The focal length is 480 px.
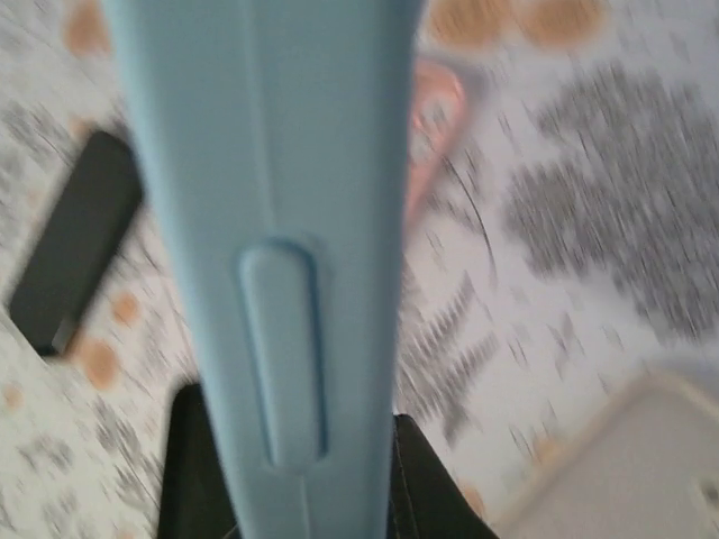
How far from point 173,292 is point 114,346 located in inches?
2.23

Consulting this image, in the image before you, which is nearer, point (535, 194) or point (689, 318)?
point (689, 318)

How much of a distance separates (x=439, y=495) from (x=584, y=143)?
178mm

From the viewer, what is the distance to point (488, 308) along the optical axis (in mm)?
205

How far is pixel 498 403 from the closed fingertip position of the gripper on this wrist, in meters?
0.120

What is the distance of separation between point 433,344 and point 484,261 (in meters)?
0.043

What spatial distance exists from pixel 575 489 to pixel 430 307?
0.090 meters

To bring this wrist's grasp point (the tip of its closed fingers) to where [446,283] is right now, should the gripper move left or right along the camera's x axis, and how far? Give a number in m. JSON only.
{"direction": "right", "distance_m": 0.038}

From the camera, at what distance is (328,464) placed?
60 mm

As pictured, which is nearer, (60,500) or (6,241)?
(60,500)

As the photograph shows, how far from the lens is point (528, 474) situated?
0.191m

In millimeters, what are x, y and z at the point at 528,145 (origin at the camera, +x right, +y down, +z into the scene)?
(72, -53, 207)

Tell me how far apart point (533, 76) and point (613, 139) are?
44 mm

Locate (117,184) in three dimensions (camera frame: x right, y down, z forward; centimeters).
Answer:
(-15.2, -5.3, 29.8)

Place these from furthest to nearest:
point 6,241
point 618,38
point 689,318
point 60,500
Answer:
1. point 6,241
2. point 60,500
3. point 618,38
4. point 689,318

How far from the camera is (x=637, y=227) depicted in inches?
7.35

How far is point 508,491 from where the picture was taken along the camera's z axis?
0.634ft

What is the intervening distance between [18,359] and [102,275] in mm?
99

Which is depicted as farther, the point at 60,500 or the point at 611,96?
the point at 60,500

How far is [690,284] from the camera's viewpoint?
0.177 m

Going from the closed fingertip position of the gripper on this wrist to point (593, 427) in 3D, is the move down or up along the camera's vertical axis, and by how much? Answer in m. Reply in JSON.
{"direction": "down", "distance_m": 0.025}

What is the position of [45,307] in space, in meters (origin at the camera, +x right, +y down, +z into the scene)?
(-0.207, 0.025, 0.311)

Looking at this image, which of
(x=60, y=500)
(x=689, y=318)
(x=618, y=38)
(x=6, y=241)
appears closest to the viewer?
(x=689, y=318)

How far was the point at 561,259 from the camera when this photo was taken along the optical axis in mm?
196

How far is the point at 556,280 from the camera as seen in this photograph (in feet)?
0.642

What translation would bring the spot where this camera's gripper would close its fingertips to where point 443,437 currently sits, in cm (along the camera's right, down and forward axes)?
(3.6, 3.7, 11.1)

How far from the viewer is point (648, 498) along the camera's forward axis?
6.83 inches
